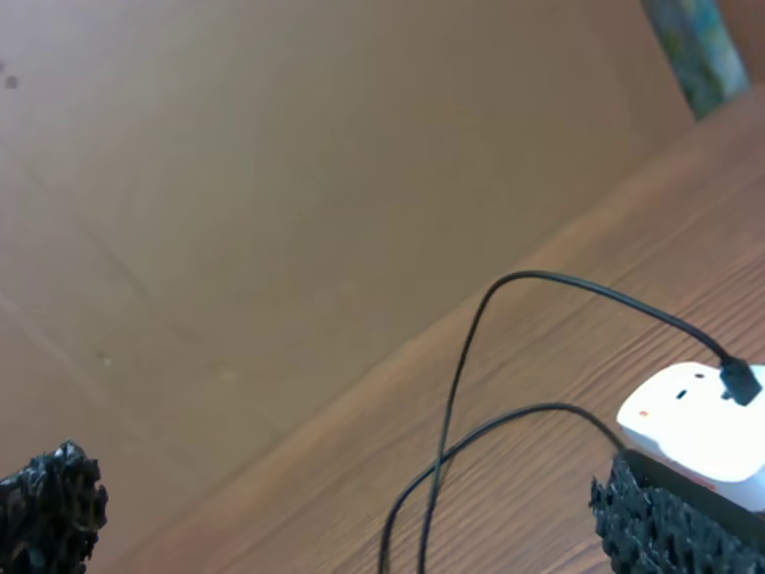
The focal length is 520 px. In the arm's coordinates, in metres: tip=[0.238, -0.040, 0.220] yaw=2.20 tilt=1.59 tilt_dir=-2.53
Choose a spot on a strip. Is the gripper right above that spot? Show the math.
Strip: at (716, 429)
Spot straight below the gripper: below the picture
Error right in the picture ≈ 0.083 m
Error up in the picture ≈ 0.134 m
Picture right, in the arm's axes = (cos(yaw), sin(yaw)) = (cos(2.20), sin(2.20)) = (-0.589, 0.808)
Picture up, in the arm's axes = (-sin(yaw), cos(yaw)) = (-0.808, -0.589)
Move = error right × picture right + error up × picture up = 0.083 × (-0.589, 0.808) + 0.134 × (-0.808, -0.589) = (-0.157, -0.012) m
Target = tip + move = (0.238, -0.040) + (-0.157, -0.012) = (0.081, -0.052) m
Distance to move = √((-0.157)² + (-0.012)²) = 0.157 m
Lined up (within 0.02 m)? 0.157 ≥ 0.02, so no
